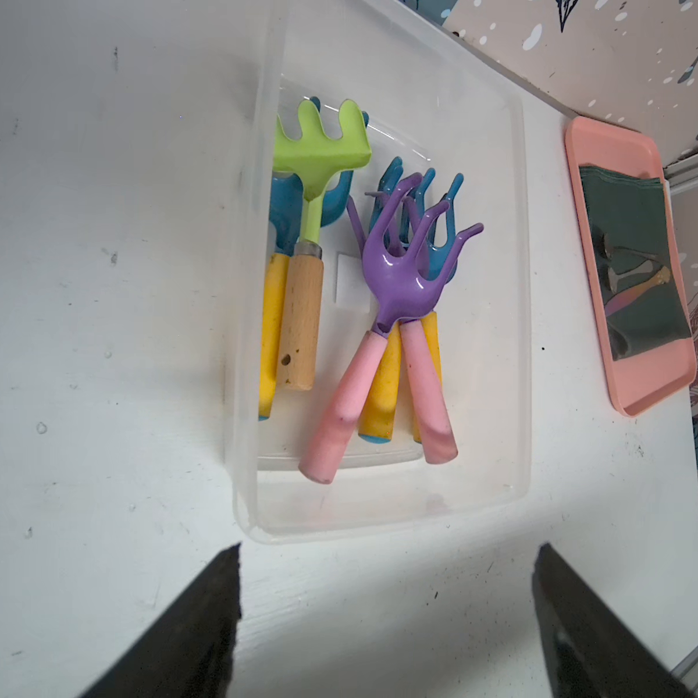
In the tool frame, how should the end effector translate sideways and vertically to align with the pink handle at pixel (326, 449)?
4.1 centimetres to the left / 8.9 centimetres down
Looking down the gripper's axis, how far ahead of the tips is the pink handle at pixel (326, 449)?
13.9 centimetres
